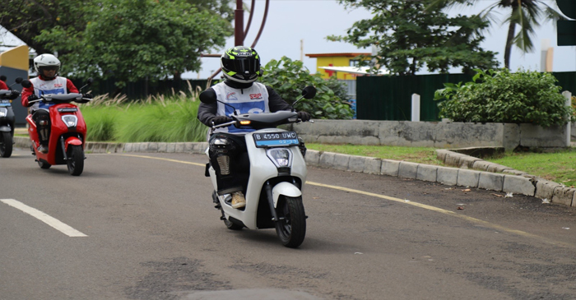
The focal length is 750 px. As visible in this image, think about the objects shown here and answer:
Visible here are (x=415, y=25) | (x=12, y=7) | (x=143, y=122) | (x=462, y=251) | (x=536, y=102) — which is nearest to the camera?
(x=462, y=251)

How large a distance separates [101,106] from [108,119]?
286 centimetres

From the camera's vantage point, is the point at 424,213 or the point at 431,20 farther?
the point at 431,20

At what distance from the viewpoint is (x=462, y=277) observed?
16.9 feet

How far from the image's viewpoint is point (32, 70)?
39.0m

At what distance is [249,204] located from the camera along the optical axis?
20.4ft

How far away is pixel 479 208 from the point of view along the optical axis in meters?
8.45

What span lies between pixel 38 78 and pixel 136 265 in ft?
24.2

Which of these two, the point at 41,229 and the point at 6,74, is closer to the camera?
the point at 41,229

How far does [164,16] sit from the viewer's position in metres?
28.4

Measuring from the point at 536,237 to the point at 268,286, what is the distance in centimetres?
309

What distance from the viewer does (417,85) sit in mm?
20828

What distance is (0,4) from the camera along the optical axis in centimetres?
3152

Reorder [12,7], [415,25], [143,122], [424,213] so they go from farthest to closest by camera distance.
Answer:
[12,7] > [415,25] > [143,122] > [424,213]

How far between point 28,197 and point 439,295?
568cm

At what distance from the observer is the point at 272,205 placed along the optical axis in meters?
6.06

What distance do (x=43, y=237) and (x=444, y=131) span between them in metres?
9.04

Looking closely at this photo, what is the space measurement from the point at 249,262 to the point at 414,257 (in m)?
1.28

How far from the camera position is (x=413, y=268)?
5.41 m

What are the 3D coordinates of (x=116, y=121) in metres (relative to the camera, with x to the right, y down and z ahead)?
(-4.60, -0.77, 20.19)

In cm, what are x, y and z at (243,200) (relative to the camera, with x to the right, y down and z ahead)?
(-37, 43, 638)

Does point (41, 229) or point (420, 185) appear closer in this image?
point (41, 229)

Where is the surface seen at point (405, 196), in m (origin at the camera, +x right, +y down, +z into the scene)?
(1.44, 0.58, 9.26)
